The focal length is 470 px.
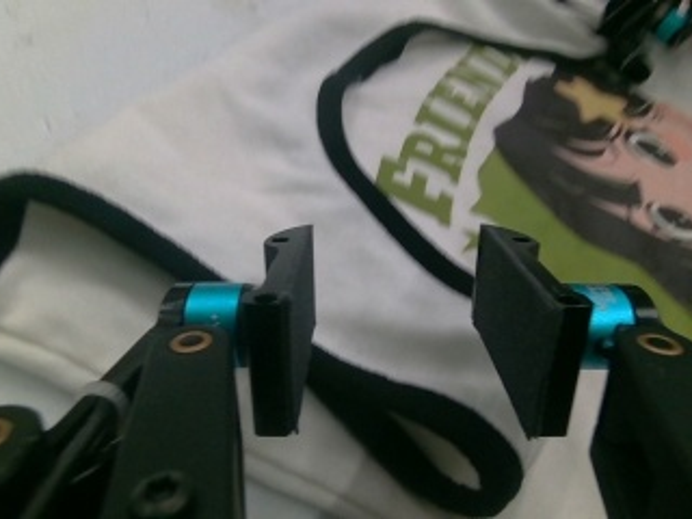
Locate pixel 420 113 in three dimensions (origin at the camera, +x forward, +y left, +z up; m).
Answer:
(0.195, -0.031, 0.061)

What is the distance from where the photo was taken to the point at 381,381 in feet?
0.39

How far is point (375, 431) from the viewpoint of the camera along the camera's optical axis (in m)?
0.11

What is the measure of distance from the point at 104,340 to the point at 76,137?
74mm

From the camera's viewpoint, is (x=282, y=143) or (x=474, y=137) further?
(x=474, y=137)

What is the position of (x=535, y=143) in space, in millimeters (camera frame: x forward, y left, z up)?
(198, -81, 49)

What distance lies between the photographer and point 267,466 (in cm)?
10.4

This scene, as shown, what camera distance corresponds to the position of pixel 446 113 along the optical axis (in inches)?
7.80

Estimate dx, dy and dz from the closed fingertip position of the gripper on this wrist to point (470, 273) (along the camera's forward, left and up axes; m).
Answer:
(0.034, -0.028, 0.003)

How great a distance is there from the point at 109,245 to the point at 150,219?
0.01 m

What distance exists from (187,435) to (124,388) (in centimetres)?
2.2

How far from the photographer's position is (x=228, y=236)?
140 millimetres

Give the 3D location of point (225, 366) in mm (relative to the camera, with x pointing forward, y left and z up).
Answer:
(65, 17, -15)

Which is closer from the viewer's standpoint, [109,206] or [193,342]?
[193,342]

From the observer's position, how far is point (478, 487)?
0.11 metres

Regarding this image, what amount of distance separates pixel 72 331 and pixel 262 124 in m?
0.10

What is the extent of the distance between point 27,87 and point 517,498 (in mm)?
194

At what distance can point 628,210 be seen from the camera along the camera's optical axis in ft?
0.60

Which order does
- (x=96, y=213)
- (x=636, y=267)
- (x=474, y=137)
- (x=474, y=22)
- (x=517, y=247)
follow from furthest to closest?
(x=474, y=22), (x=474, y=137), (x=636, y=267), (x=96, y=213), (x=517, y=247)

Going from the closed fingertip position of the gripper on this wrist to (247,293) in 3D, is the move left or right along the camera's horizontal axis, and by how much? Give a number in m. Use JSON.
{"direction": "left", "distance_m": 0.028}

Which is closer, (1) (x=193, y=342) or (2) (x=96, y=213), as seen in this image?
(1) (x=193, y=342)

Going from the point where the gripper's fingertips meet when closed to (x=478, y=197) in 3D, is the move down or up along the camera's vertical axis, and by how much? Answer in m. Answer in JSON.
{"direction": "up", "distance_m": 0.030}

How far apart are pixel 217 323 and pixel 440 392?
6.8 cm

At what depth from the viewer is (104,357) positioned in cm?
11.2

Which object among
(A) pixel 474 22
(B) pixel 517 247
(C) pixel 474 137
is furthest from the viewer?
(A) pixel 474 22

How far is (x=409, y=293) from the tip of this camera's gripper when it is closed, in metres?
0.03

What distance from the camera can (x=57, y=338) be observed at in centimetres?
11.2
